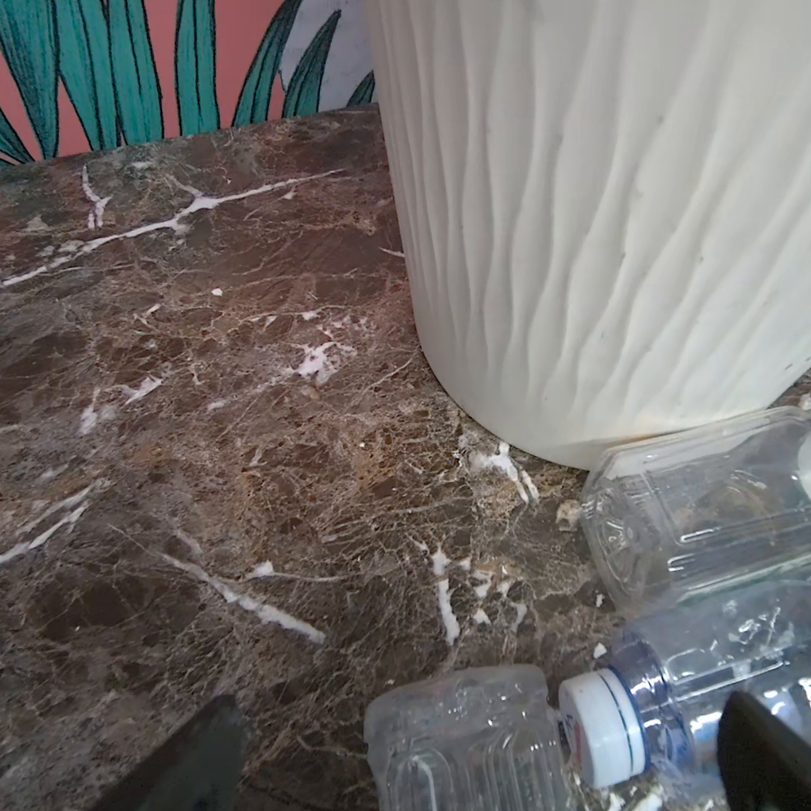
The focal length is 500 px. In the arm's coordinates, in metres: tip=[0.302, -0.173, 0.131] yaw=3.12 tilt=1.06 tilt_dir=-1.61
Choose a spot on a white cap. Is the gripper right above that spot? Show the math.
White cap: pixel (600, 733)
Spot straight below the gripper: (462, 749)
Error right in the picture: about 0.045 m
Error up in the picture: about 0.005 m
Picture right, in the arm's axes = (cos(yaw), sin(yaw)) = (cos(3.12), sin(3.12)) = (-1.000, 0.022)
Picture up, in the arm's axes = (-sin(yaw), cos(yaw)) = (-0.022, -1.000)
Move = error right * picture right + error up * picture up = 0.045 * (-1.000, 0.022) + 0.005 * (-0.022, -1.000) = (-0.045, -0.004) m
New position = tip + move = (0.302, -0.173) + (-0.045, -0.004) = (0.257, -0.177) m
Distance to move = sqrt((-0.045)^2 + (-0.004)^2) = 0.045 m
Lined up (within 0.02 m)? 0.045 >= 0.02, so no
